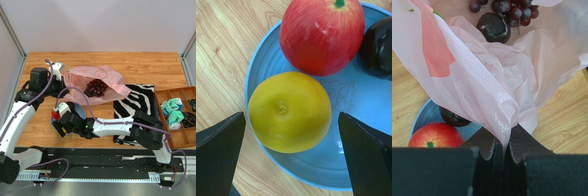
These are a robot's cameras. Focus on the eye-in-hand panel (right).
Operator: Can you estimate how wide the dark plum located at (492, 27) actually is?
Options: 6 cm | 4 cm
Robot: 6 cm
Operator: Give me the range from the camera to the blue plate located at (422, 115).
Options: 283 cm | 65 cm | 136 cm | 31 cm
Robot: 31 cm
